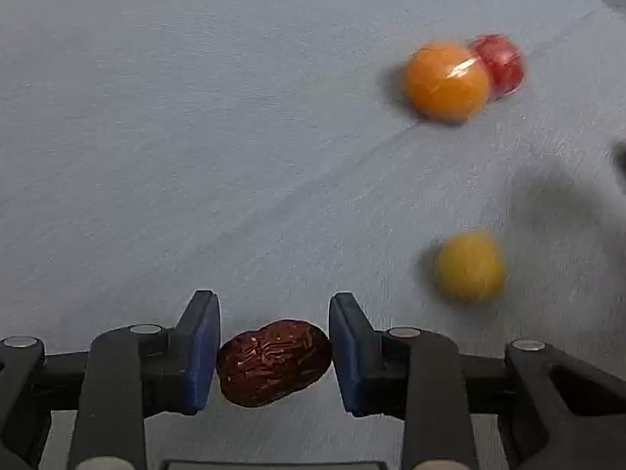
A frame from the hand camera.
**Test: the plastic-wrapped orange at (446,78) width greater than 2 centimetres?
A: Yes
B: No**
A

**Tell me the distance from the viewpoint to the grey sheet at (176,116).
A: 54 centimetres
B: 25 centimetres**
B

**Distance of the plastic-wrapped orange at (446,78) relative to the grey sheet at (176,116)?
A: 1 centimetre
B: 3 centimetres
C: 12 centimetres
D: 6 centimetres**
C

